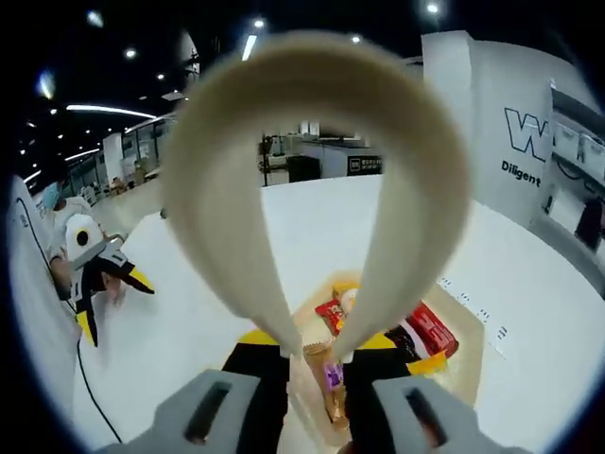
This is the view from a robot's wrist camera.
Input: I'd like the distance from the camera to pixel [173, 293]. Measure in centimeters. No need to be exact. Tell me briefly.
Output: Roughly 23 cm from the viewpoint.
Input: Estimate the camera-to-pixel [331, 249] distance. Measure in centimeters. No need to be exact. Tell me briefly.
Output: Maybe 34 cm.
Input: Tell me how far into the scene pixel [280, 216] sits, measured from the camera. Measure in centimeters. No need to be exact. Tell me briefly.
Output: 45 cm, roughly.
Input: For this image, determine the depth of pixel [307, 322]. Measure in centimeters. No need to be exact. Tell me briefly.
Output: I'd estimate 19 cm.
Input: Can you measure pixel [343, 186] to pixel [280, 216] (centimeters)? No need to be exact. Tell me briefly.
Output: Somewhere around 29 cm.
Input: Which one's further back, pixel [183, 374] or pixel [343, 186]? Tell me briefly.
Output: The more distant is pixel [343, 186].
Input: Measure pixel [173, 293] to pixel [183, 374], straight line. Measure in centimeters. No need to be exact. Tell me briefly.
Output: I'd say 14 cm.
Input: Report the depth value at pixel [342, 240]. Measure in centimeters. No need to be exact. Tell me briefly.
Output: The depth is 36 cm.
